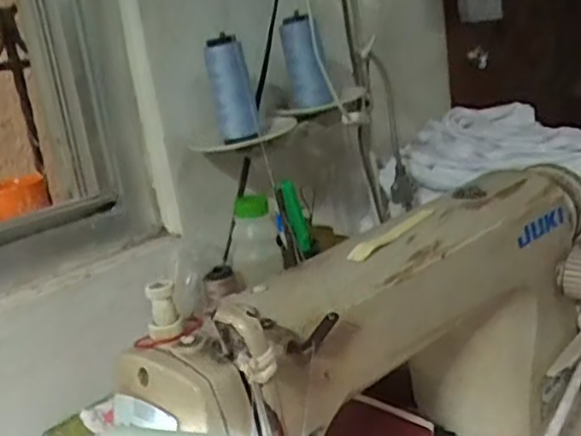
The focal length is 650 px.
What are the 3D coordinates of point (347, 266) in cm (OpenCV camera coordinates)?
(3.6, 3.1, 41.3)

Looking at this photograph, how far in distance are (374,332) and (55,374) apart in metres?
0.39

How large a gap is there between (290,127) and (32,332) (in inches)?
13.49

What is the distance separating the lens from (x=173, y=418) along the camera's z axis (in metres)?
0.31

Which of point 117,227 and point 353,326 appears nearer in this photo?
point 353,326

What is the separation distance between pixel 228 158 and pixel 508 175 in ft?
1.05

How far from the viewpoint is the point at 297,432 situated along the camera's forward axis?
34.8 centimetres

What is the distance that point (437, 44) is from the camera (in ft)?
3.81

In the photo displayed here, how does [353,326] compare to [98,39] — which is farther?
[98,39]

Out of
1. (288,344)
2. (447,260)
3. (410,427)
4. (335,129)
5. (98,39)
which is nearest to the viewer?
(288,344)

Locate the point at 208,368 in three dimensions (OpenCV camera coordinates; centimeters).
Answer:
(-4.0, 7.3, 31.6)

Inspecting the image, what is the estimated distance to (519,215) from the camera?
540 mm

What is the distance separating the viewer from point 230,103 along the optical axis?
0.72m

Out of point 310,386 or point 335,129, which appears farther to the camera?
point 335,129

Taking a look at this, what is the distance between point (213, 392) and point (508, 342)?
31.9cm

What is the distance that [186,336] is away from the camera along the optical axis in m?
0.33

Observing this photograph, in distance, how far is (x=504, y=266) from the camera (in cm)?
50.9

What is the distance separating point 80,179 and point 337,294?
1.552ft

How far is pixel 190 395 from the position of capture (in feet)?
1.01

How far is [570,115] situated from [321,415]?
176.6cm

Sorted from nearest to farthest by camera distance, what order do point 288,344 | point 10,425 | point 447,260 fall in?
point 288,344 < point 447,260 < point 10,425

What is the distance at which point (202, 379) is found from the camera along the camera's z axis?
31.1cm

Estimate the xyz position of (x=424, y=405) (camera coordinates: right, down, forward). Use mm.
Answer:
(121, 170, 595)
